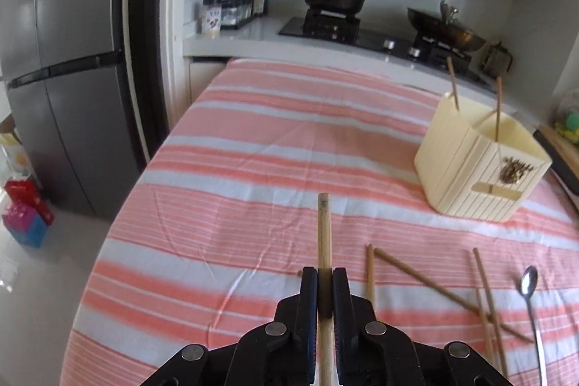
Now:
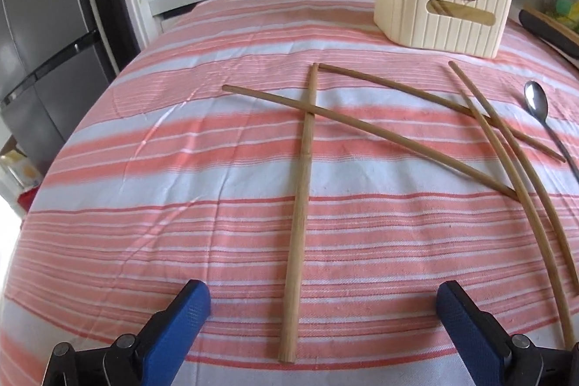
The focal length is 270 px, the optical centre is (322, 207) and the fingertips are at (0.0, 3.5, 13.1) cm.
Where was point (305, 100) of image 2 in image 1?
[366, 298]
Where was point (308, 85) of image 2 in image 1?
[367, 278]
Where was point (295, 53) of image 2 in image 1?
[350, 218]
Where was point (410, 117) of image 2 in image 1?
[438, 321]
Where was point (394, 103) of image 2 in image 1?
[429, 307]
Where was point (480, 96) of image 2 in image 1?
[487, 288]
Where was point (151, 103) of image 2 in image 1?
[211, 246]
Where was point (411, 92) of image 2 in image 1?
[441, 291]
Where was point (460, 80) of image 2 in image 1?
[477, 269]
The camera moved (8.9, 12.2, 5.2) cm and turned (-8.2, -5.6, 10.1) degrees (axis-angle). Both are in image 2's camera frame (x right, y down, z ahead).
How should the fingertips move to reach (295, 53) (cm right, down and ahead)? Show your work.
In image 1: (350, 218)
Lens distortion: too large to triangulate
Estimated depth ≈ 24.7 cm
Right of the camera ≈ -2.8 cm
Down from the camera ≈ -16.0 cm
Offset = (right, down, depth) - fingertips = (-2.8, -16.0, 24.7) - (0.0, 3.5, 13.1) = (-2.8, -19.5, 11.6) cm
Would closing now pinch that exact spot? no
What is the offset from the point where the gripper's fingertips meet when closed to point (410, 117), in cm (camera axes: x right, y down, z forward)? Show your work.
In image 1: (438, 321)
Lens distortion: too large to triangulate
Estimated depth ≈ 18.2 cm
Right of the camera ≈ 6.5 cm
Down from the camera ≈ -6.6 cm
Offset = (right, down, depth) - fingertips = (6.5, -6.6, 18.2) - (0.0, 3.5, 13.1) = (6.5, -10.1, 5.1) cm
Would closing now pinch that exact spot? no
